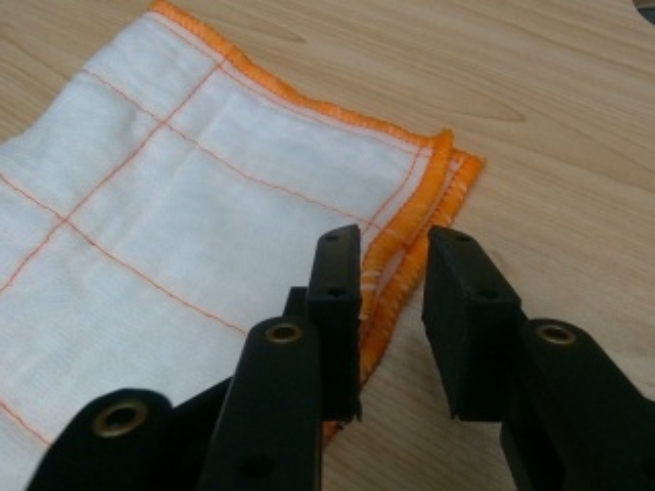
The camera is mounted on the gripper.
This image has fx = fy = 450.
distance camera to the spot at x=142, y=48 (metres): 0.167
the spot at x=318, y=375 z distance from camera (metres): 0.064
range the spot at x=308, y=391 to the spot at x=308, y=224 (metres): 0.092
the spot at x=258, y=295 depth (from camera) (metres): 0.137
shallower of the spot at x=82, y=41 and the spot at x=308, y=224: spot at x=308, y=224
